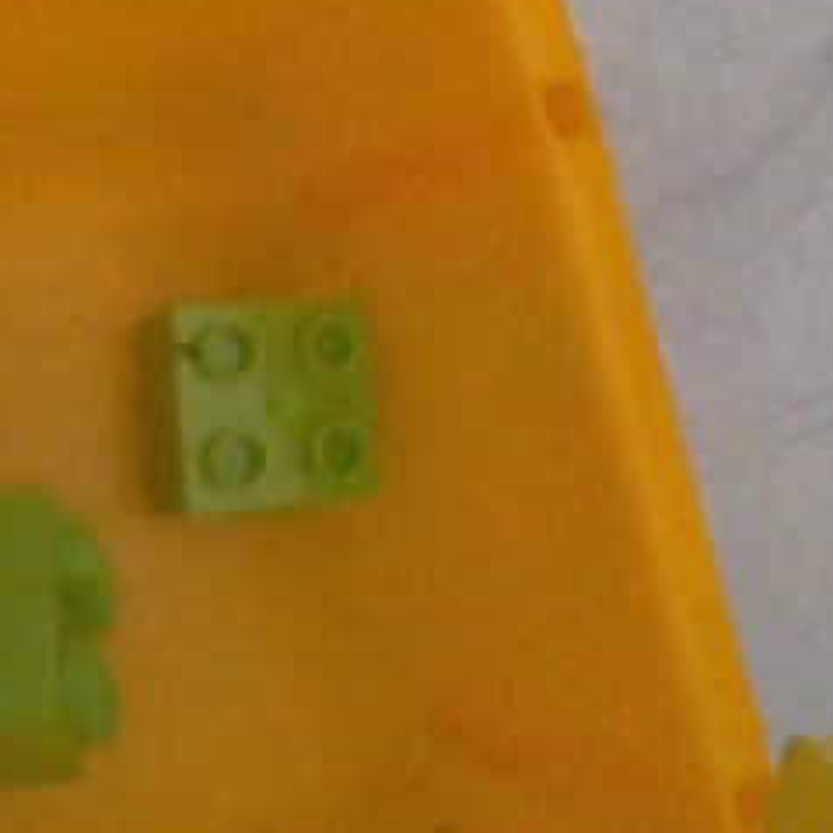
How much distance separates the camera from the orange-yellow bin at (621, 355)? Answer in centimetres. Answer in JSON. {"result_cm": 17}
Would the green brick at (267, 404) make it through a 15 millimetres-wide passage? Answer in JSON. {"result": false}
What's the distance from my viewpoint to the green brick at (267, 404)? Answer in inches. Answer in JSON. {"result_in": 8}
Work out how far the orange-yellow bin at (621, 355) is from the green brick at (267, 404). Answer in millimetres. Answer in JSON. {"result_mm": 60}
